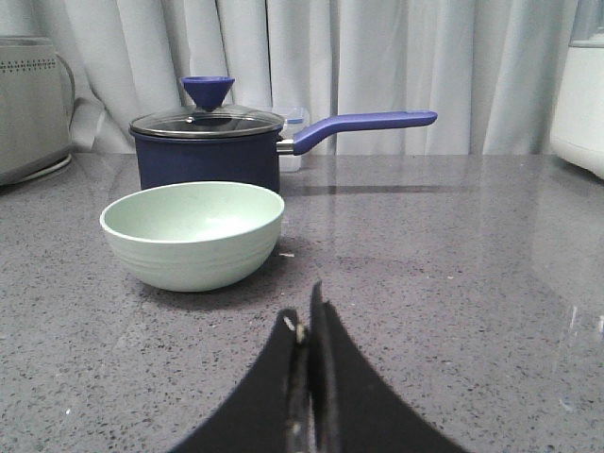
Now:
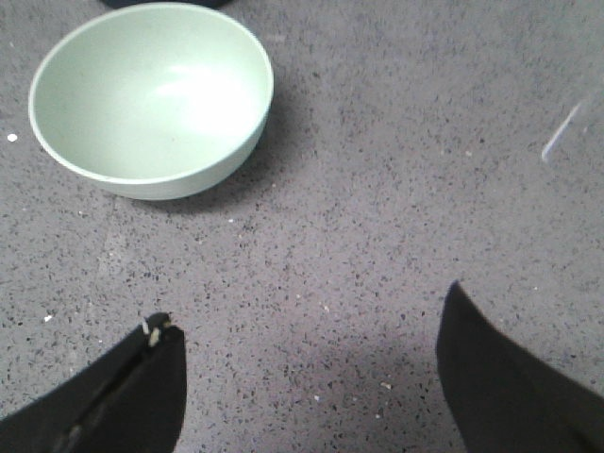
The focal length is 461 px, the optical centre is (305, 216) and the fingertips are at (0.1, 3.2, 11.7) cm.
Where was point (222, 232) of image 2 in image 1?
[234, 320]
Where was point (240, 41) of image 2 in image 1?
[262, 200]
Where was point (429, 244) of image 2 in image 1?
[426, 327]
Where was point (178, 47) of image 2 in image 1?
[216, 215]
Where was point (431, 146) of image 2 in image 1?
[417, 274]
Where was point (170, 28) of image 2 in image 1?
[209, 200]
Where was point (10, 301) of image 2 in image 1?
[27, 363]
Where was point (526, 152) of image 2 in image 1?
[500, 277]
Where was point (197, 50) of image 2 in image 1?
[230, 216]
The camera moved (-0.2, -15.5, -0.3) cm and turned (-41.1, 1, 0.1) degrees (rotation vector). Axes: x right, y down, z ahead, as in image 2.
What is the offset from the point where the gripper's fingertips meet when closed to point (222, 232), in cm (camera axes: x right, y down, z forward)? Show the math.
Same point in image 1: (234, 320)
Lens distortion: small
Without the rotation = (234, 320) rotated by (41.1, -1, -0.1) degrees = (217, -33)
Parallax in y = -33 - 232 = -265 px
Pixels from centre = -33 - 216 = -249 px
Depth = (focal length * move down - pixels from centre * move ahead) / parallax = (461 * (-15.5) - (-249) * (-0.3)) / (-265) = (-7145.5 - 74.7) / (-265) = -7220.2 / (-265) = 27.2 cm
Right of the camera = (x - centre x) * depth / focal length = (222 - 305) * 27.2 / 461 = -4.9 cm
Down from the camera = (y - centre y) * depth / focal length = (232 - 216) * 27.2 / 461 = 0.9 cm
Offset = (right, down, depth) - fingertips = (-4.9, 0.9, 27.2) - (0.1, 3.2, 11.7) = (-5.0, -2.3, 15.5) cm
Is that point where the fingertips would close? no
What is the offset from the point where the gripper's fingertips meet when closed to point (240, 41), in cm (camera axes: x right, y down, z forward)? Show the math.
Same point in image 1: (262, 200)
Lens distortion: small
Without the rotation = (262, 200) rotated by (41.1, -1, -0.1) degrees = (236, -216)
Parallax in y = -216 - 41 = -257 px
Pixels from centre = -216 - 216 = -432 px
Depth = (focal length * move down - pixels from centre * move ahead) / parallax = (461 * (-15.5) - (-432) * (-0.3)) / (-257) = (-7145.5 - 129.6) / (-257) = -7275.1 / (-257) = 28.3 cm
Right of the camera = (x - centre x) * depth / focal length = (240 - 305) * 28.3 / 461 = -4.0 cm
Down from the camera = (y - centre y) * depth / focal length = (41 - 216) * 28.3 / 461 = -10.7 cm
Offset = (right, down, depth) - fingertips = (-4.0, -10.7, 28.3) - (0.1, 3.2, 11.7) = (-4.1, -13.9, 16.6) cm
Is that point where the fingertips would close? no
